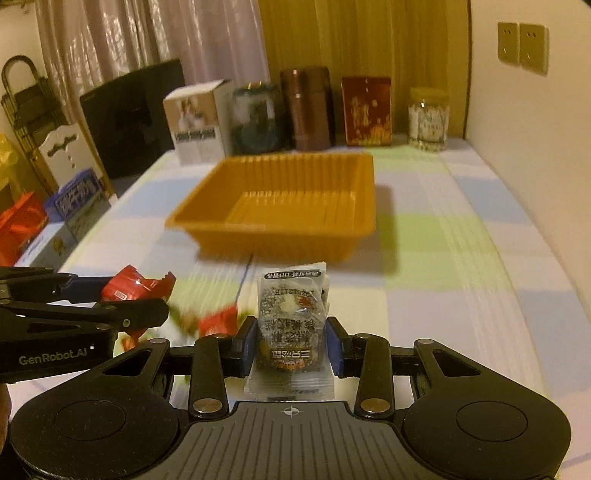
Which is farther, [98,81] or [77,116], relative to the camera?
[77,116]

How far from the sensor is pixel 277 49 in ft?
1.885

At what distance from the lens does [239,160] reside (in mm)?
499

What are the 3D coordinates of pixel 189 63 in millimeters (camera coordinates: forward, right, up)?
(1330, -595, 1015)

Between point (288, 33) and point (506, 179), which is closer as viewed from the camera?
point (506, 179)

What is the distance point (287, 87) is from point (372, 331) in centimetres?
52.5

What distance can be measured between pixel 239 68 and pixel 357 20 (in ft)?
3.426

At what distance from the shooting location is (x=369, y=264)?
13.73 inches

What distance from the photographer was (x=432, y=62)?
1.761 ft

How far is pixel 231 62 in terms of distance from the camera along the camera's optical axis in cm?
133.0

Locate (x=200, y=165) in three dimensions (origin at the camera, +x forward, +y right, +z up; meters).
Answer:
(0.652, -0.229, 0.182)

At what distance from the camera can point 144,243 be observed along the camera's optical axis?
1.440 feet

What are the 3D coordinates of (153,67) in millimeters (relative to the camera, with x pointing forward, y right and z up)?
(737, -465, 581)

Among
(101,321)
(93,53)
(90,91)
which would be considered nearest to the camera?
(101,321)

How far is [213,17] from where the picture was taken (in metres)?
1.142

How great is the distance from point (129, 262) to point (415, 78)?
2.376ft

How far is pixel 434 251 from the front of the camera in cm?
35.1

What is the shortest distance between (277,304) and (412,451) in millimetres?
107

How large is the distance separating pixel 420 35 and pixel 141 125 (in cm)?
85.8

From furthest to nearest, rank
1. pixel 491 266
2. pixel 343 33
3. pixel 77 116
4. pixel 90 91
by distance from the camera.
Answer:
pixel 77 116
pixel 90 91
pixel 343 33
pixel 491 266

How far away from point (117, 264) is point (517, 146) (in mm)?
750

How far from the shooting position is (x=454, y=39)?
48.3 centimetres

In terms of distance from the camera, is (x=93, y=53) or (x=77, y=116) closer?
(x=93, y=53)
